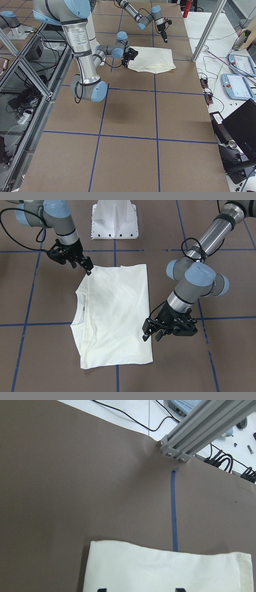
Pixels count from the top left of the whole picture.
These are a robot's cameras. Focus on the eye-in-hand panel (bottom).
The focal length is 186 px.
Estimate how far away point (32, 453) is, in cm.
25.5
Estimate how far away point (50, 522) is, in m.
0.234
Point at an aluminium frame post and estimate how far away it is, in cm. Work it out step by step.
Pixel: (199, 427)
Opposite edges: (194, 407), (216, 438)
Apparent size = sqrt((216 - 194)**2 + (438 - 407)**2) = 38 px
Physical size ~ 6.6 cm
Distance = focal length * physical size / apparent size = 186 * 6.6 / 38 = 32.3 cm
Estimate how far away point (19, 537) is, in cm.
21.2
